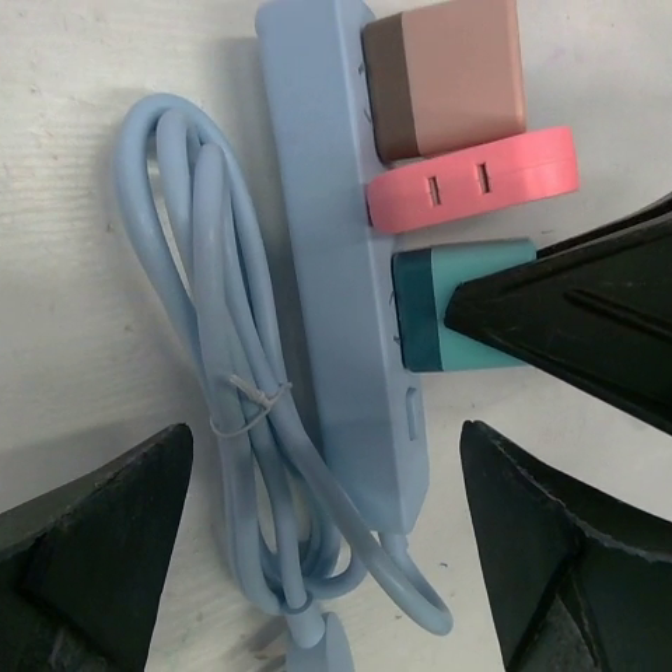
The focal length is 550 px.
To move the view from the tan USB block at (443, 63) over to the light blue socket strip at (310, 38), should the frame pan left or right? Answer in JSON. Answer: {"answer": "left"}
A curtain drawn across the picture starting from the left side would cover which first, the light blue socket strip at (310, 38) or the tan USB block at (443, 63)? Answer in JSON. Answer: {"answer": "the light blue socket strip"}
